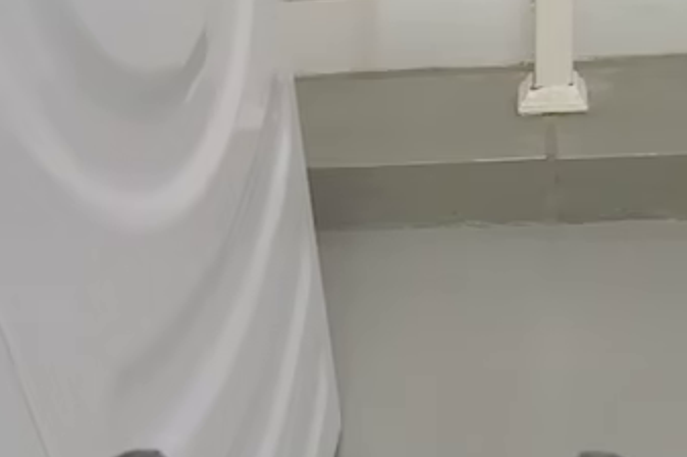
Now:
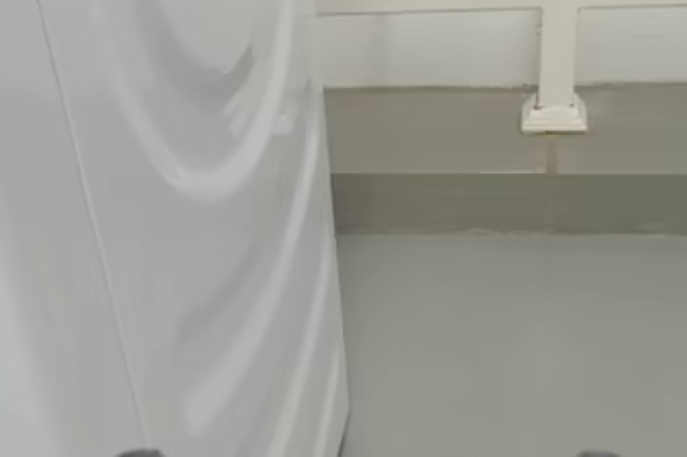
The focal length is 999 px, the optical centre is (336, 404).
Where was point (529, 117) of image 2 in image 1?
[525, 98]
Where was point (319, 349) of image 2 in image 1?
[300, 369]
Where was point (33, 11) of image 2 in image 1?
out of view
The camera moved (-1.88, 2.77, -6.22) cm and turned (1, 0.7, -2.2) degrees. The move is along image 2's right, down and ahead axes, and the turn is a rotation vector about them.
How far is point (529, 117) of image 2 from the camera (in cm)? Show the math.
Same point in image 1: (525, 98)
Lens distortion: small
With the camera's turn undone = (525, 98) rotated by (-1, -0.7, 2.2) degrees = (523, 125)
Shift in y = 125 - 117 = 8 px, too small to triangulate
Estimated depth ≈ 122.5 cm
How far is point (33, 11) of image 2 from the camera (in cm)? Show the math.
Same point in image 1: out of view, so can't triangulate
Estimated depth ≈ 30.0 cm
